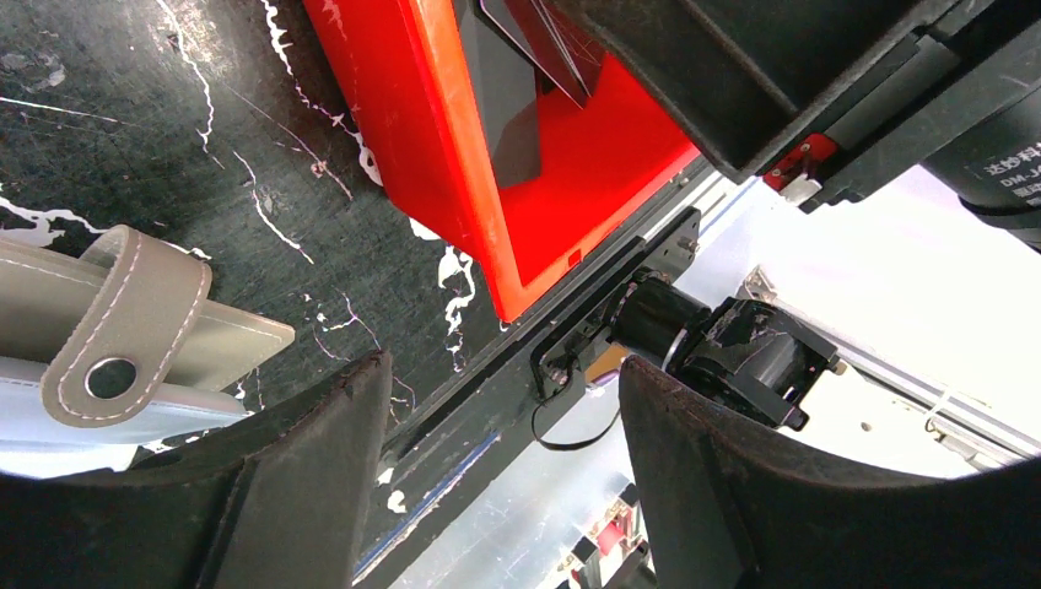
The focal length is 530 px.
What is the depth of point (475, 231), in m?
0.147
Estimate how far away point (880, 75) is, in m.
0.121
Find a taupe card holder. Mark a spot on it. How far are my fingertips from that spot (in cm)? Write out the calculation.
Where the fingertips would meet: pixel (502, 362), depth ~ 14.9 cm
Taupe card holder: pixel (109, 315), depth ~ 11.0 cm
Forward = object depth - fingertip depth = 11.0 - 14.9 = -3.9 cm
Right of the fingertips ~ -8.2 cm
Down from the fingertips ~ -1.4 cm
Straight-line distance = sqrt(forward**2 + right**2 + down**2) = sqrt((-3.9)**2 + (-8.2)**2 + (-1.4)**2) = 9.2 cm
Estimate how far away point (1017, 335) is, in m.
0.503
